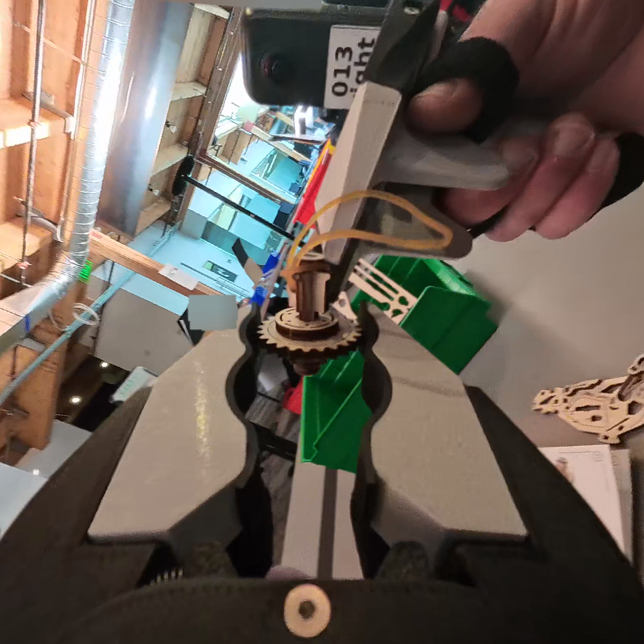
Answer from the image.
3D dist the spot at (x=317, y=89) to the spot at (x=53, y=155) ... 4.90 meters
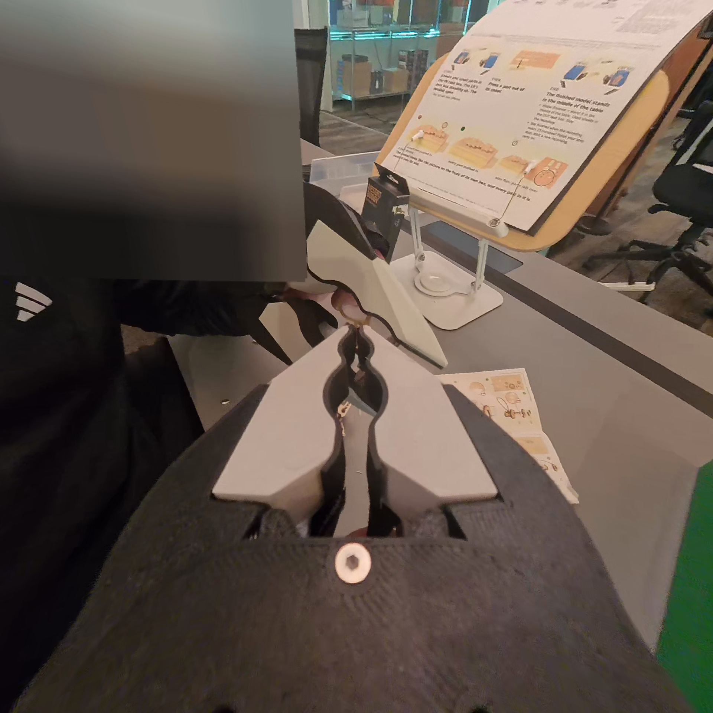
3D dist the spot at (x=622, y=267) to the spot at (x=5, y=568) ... 2.50 meters
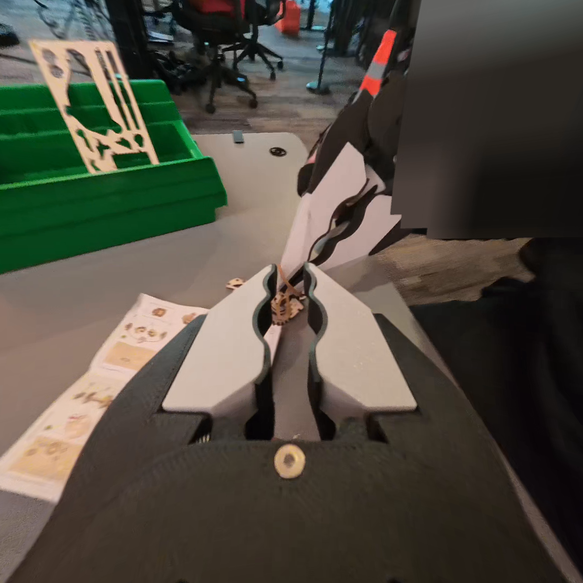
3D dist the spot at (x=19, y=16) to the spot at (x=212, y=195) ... 4.45 meters
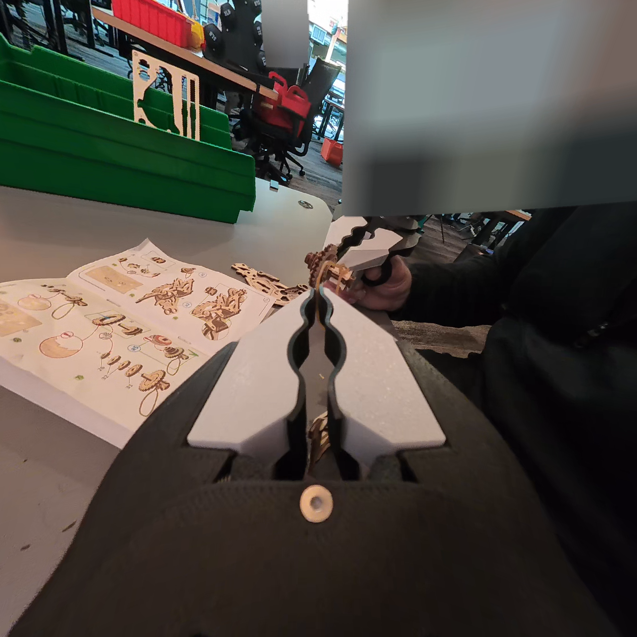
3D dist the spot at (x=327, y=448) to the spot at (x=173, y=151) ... 0.36 meters
